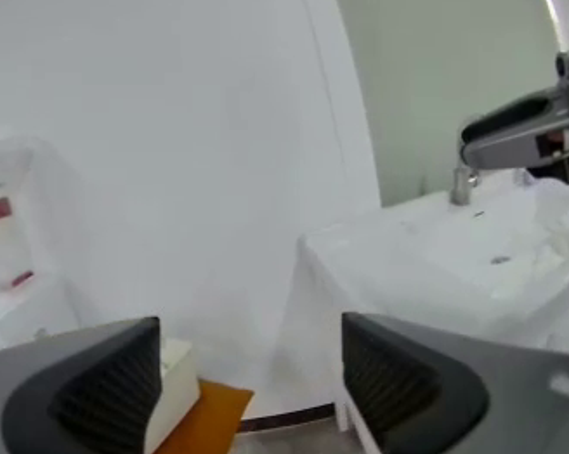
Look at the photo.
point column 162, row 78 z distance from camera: 0.579 m
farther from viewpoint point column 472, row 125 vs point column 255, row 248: Point column 255, row 248
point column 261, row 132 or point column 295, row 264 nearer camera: Point column 261, row 132
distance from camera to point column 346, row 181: 0.716 m
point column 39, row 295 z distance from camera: 0.570 m
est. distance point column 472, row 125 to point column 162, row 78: 0.694 m
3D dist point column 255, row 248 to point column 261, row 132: 0.323 m
